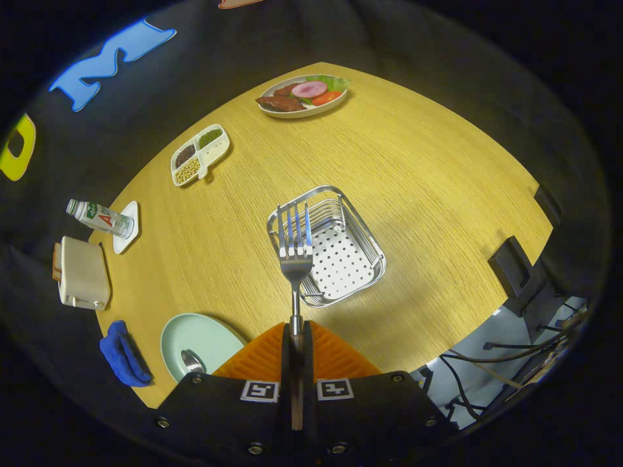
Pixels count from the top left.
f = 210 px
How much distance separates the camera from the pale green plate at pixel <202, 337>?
25.9 centimetres

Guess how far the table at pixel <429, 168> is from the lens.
28.1 centimetres

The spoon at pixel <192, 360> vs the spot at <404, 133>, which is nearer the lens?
The spoon at pixel <192, 360>

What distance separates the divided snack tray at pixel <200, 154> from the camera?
40.9 centimetres

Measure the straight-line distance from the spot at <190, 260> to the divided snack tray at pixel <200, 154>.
28.2 centimetres

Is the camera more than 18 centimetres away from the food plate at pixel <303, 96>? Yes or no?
Yes

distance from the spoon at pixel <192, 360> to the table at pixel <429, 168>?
51.8 centimetres

